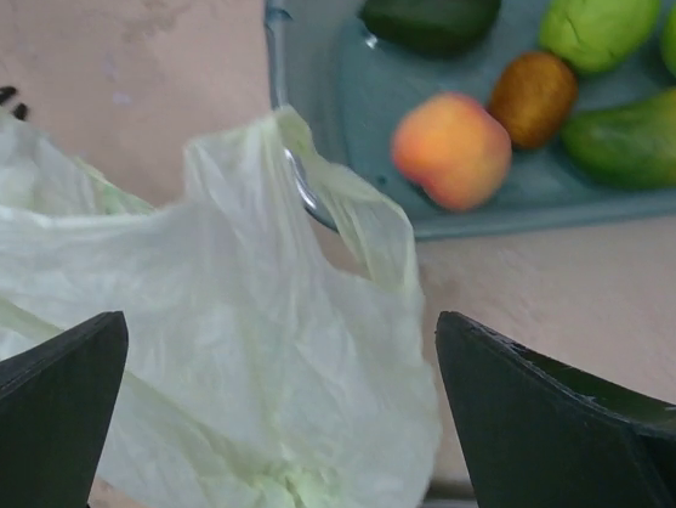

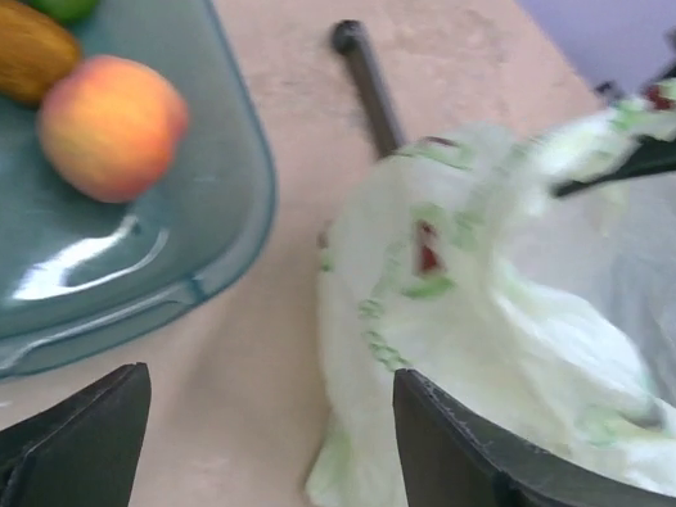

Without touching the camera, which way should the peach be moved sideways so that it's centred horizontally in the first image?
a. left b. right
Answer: a
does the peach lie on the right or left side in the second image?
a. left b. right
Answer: a
